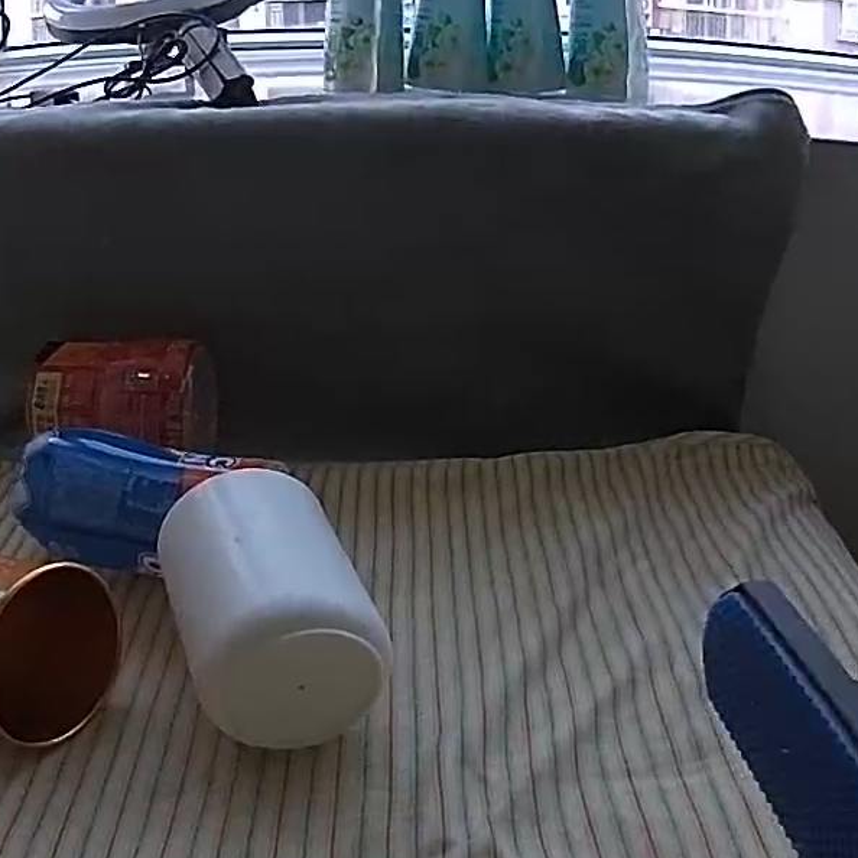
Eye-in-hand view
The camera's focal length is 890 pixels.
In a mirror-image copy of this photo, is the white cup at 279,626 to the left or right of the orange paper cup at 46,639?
left
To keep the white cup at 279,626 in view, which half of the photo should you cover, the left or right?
right
